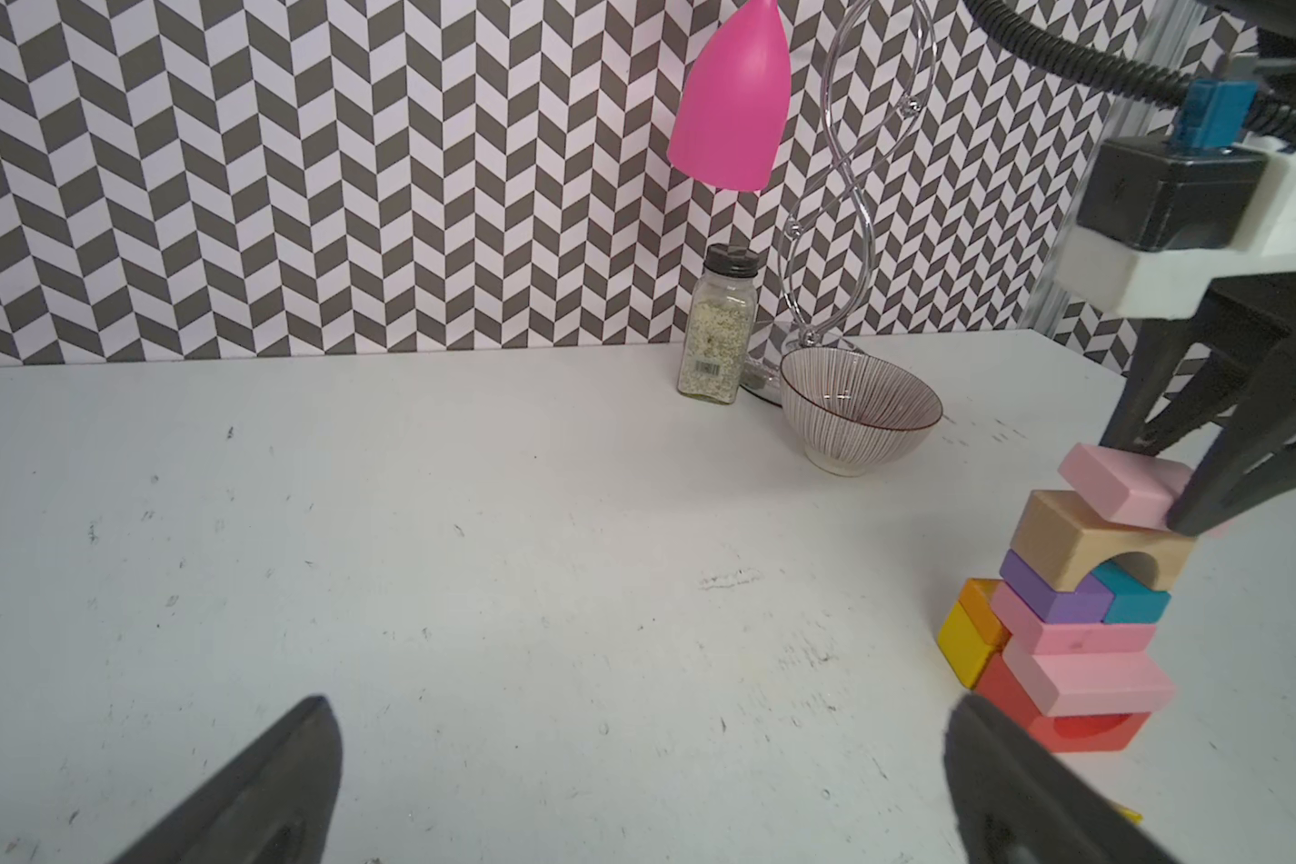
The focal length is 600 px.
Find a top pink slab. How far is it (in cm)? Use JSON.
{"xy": [1130, 488], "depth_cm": 24.3}
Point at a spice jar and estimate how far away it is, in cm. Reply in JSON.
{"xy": [723, 298], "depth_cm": 47.5}
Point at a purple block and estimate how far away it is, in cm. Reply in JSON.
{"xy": [1081, 605], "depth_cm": 26.2}
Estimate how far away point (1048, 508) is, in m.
0.265
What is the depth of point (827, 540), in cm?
38.6
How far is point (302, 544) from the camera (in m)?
0.323
